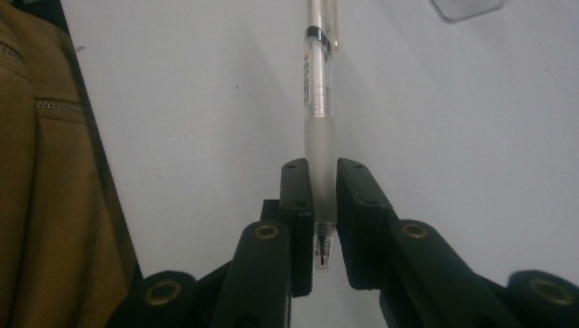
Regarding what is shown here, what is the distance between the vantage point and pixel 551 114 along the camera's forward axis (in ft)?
0.673

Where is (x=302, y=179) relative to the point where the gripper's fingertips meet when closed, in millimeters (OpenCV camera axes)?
(-5, -2, -28)

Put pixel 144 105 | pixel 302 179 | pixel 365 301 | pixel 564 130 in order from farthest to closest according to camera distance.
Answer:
pixel 564 130, pixel 144 105, pixel 365 301, pixel 302 179

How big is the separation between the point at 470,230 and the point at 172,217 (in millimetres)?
169

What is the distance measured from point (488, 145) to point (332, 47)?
14.9 centimetres

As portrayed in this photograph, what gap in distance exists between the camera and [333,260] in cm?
16.0

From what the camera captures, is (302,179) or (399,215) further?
(399,215)

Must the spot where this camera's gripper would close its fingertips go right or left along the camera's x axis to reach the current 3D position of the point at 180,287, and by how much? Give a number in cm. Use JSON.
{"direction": "left", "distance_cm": 2.8}

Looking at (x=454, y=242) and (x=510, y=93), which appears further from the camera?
(x=510, y=93)

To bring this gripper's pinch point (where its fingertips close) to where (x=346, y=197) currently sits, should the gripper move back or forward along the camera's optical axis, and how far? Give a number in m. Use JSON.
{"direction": "back", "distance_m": 0.033}

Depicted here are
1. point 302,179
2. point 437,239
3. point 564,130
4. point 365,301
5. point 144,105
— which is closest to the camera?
point 437,239

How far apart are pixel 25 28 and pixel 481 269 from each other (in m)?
0.346

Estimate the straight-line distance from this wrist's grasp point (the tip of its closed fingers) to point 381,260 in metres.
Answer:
0.046

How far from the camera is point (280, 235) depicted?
6.4cm

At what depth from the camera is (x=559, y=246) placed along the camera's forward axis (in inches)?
6.89

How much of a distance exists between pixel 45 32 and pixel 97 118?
0.449 feet

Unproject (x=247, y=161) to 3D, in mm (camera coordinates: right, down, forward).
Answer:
(-24, -1, 173)

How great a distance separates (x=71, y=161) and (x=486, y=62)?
0.968 ft

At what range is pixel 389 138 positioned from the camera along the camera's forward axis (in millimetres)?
187

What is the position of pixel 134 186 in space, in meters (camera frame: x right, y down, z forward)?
(-0.084, 0.012, 0.161)

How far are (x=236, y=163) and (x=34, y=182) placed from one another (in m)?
0.120

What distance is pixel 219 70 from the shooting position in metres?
0.190

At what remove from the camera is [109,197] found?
0.203 meters

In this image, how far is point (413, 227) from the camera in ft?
0.219

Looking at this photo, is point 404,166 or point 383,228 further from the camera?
point 404,166

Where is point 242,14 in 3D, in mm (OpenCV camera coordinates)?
(-33, -104, 205)

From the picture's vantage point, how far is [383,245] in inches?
2.77
